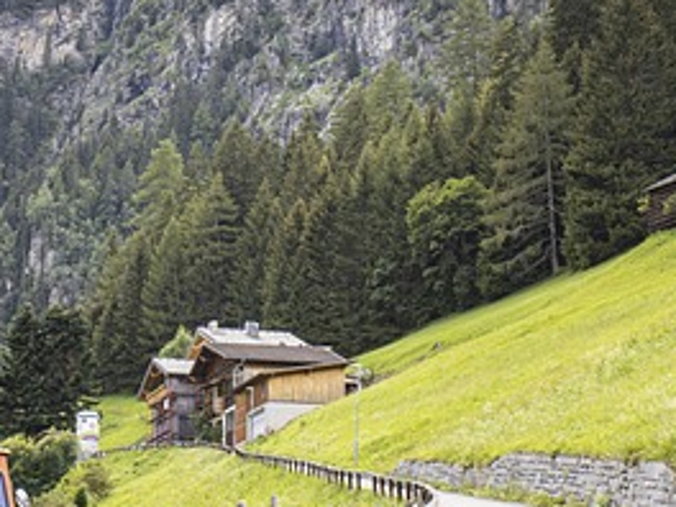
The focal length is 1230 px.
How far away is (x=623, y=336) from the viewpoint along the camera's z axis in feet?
155

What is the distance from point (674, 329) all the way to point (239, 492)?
17288 millimetres

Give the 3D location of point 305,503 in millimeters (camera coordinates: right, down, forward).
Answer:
(-1045, 8155, 39831)

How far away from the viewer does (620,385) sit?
38.7 meters

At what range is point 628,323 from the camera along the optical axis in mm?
50889

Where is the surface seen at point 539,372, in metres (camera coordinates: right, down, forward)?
(7.89, 4.73, 49.02)

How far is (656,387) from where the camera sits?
3477cm

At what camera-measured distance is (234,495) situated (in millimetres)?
46564

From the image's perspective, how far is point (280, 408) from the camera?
75279 millimetres

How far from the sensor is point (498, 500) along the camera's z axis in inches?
1453

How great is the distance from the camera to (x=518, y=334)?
6243 cm

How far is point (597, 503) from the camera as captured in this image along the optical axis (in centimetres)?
3056

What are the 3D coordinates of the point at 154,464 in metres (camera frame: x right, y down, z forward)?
(-10.28, 11.86, 68.20)
